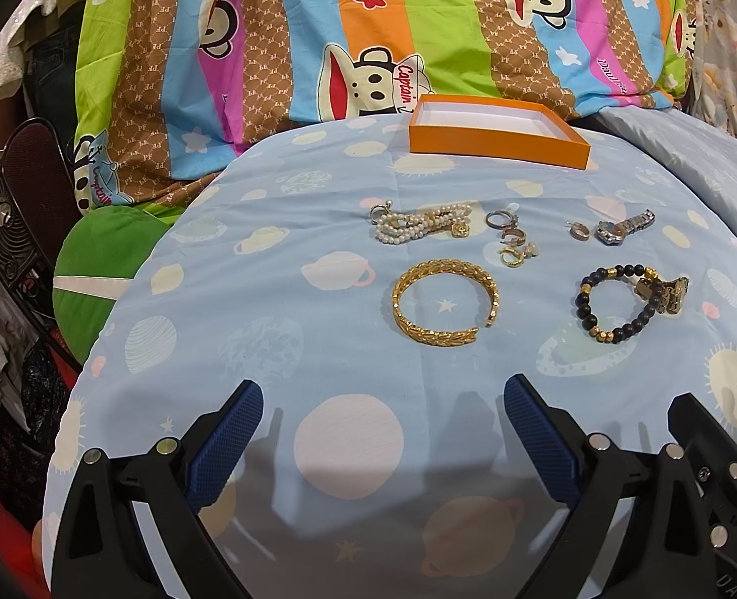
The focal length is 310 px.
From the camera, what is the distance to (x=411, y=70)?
451 millimetres

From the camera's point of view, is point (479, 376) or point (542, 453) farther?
point (479, 376)

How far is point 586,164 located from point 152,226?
2.036ft

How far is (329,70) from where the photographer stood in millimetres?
448

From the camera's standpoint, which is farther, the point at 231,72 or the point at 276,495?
the point at 231,72

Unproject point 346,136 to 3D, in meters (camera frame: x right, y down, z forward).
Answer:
(-0.031, -0.217, 0.370)

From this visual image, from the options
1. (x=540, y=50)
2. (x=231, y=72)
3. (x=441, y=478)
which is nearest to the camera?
(x=441, y=478)

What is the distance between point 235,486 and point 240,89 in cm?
66.8

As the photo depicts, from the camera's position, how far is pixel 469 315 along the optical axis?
6.12 inches

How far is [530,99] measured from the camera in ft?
1.391

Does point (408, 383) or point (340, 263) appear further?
point (340, 263)

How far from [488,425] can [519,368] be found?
3.3cm

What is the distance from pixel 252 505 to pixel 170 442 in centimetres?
5.9

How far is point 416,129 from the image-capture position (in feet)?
0.935

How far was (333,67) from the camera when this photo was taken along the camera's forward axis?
442mm

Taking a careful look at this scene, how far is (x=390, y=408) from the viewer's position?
0.128 metres

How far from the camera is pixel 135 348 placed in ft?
0.551

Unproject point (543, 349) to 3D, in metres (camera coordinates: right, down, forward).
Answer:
(0.086, 0.025, 0.133)

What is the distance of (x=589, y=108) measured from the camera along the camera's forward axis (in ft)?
1.262

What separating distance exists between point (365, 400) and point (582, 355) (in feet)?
0.359

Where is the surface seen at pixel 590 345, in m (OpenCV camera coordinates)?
(0.114, 0.025, 0.128)

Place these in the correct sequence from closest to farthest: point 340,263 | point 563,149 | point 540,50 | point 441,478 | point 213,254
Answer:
point 441,478
point 340,263
point 213,254
point 563,149
point 540,50

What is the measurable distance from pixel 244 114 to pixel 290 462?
62.0 cm
